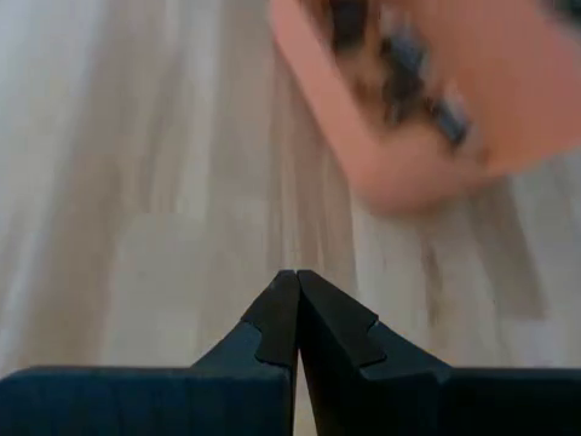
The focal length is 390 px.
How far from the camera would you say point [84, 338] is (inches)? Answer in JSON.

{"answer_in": 6.8}

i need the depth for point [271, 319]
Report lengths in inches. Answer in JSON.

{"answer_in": 2.9}

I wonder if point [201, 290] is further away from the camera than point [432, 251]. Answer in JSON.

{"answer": false}

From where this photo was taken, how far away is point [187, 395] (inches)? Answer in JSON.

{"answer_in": 1.3}

